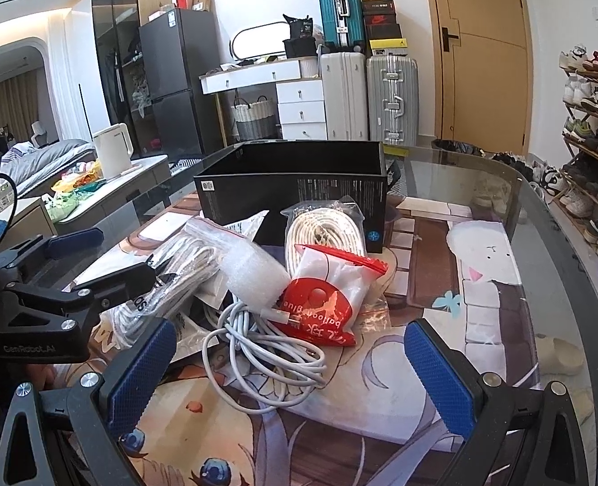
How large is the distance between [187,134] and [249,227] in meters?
2.417

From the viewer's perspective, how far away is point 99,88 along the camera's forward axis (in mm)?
2170

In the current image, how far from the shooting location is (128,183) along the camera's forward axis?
0.921 meters

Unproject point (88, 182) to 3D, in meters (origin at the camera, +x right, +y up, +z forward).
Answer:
(-1.004, 0.292, 1.012)

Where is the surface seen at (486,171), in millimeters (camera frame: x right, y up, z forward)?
(402, 153, 479)

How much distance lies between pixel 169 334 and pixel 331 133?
201.3 cm

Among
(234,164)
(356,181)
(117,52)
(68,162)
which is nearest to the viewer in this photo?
(356,181)

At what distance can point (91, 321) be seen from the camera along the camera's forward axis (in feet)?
0.333

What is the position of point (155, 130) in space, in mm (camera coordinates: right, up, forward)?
(-1447, 1145, 2366)

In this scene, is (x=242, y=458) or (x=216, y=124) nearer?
(x=242, y=458)

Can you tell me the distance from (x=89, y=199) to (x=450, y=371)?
3.707 ft

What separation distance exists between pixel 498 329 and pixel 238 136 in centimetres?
252.7

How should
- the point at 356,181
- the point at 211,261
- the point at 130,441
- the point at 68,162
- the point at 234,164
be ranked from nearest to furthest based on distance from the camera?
the point at 130,441 → the point at 211,261 → the point at 356,181 → the point at 234,164 → the point at 68,162

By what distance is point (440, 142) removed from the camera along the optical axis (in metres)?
1.140

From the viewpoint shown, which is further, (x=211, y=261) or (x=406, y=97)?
(x=406, y=97)

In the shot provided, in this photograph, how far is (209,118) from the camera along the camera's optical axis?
7.216ft

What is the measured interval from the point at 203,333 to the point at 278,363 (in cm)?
5.8

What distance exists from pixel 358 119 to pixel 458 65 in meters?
1.088

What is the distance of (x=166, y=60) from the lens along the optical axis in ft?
5.953

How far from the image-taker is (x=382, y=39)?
1.473 m

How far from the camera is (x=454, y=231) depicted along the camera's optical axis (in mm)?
266

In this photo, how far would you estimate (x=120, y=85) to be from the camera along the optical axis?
2119mm

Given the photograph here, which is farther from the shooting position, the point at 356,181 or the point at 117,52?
the point at 117,52
